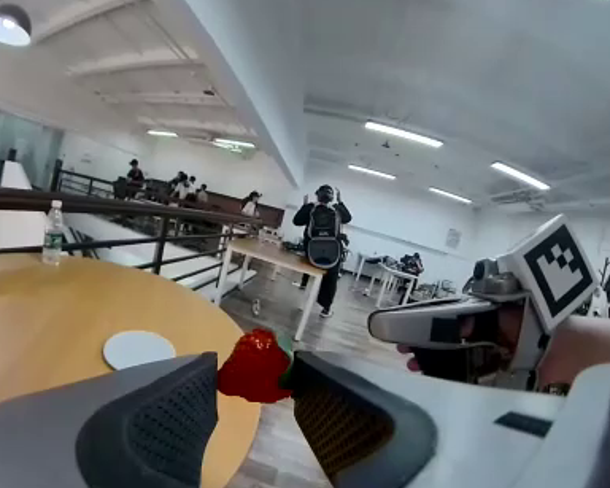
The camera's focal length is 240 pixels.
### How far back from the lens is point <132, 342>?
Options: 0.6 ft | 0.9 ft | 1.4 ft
1.4 ft

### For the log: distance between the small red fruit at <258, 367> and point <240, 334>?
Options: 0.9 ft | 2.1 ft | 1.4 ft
2.1 ft

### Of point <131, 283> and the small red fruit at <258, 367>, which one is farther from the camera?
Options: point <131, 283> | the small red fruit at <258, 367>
point <131, 283>

